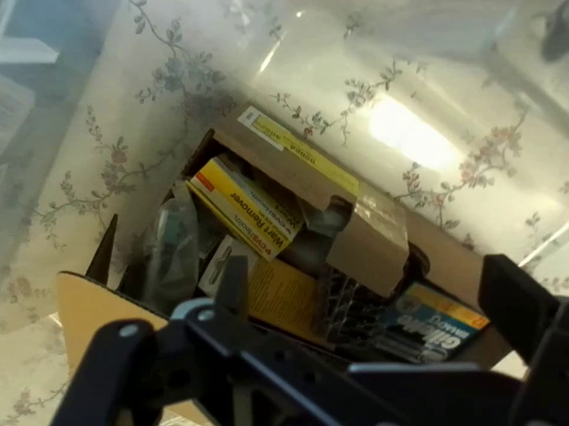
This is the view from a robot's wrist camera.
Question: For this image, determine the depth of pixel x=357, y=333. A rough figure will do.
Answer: The camera is 37 centimeters from pixel x=357, y=333.

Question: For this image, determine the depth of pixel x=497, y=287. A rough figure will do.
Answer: The camera is 15 centimeters from pixel x=497, y=287.

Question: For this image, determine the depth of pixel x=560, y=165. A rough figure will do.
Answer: The camera is 37 centimeters from pixel x=560, y=165.

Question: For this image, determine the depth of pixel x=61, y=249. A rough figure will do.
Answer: The camera is 46 centimeters from pixel x=61, y=249.

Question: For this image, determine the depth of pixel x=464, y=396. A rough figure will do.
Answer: The camera is 9 centimeters from pixel x=464, y=396.

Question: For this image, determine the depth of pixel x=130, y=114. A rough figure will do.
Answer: The camera is 39 centimeters from pixel x=130, y=114.

